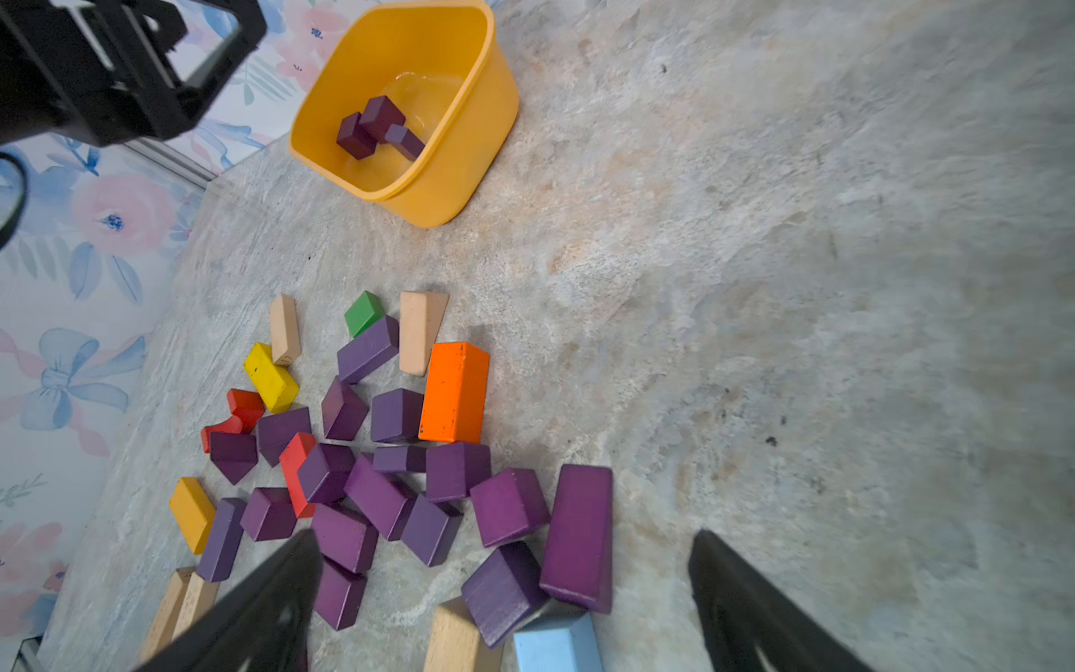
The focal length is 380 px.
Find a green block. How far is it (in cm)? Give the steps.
Position in the image: (362, 312)
Opposite edges: (346, 324), (380, 299)
Apparent size = sqrt((380 - 346)^2 + (324 - 299)^2) = 42 px
True size: about 3.7 cm
Distance from the camera = focal length * true size / apparent size = 380 * 3.7 / 42 = 33.5 cm
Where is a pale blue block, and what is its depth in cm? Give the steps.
Position in the image: (555, 645)
Opposite edges: (514, 642), (597, 642)
Apparent size = 597 - 514 = 83 px
True size: about 4.3 cm
Distance from the camera = focal length * true size / apparent size = 380 * 4.3 / 83 = 19.7 cm
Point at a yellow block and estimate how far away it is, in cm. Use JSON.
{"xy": [270, 379], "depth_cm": 39.7}
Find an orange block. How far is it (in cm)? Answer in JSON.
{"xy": [454, 393], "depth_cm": 25.4}
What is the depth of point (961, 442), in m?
0.16
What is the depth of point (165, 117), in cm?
16.4
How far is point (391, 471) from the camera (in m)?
0.26
